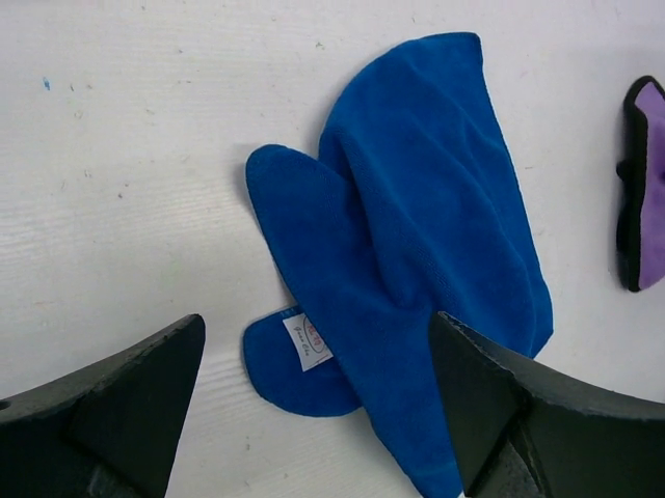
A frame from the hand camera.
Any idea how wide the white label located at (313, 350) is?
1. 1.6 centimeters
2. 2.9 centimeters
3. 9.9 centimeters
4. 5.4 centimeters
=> 1. 1.6 centimeters
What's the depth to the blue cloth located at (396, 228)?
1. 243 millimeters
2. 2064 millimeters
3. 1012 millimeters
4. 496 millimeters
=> 1. 243 millimeters
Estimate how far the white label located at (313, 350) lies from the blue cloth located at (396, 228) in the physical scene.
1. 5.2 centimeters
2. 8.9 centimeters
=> 2. 8.9 centimeters
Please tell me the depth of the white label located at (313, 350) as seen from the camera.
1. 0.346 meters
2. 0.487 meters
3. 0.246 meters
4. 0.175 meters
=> 3. 0.246 meters
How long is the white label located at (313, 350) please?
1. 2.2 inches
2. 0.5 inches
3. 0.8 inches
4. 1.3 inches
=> 4. 1.3 inches
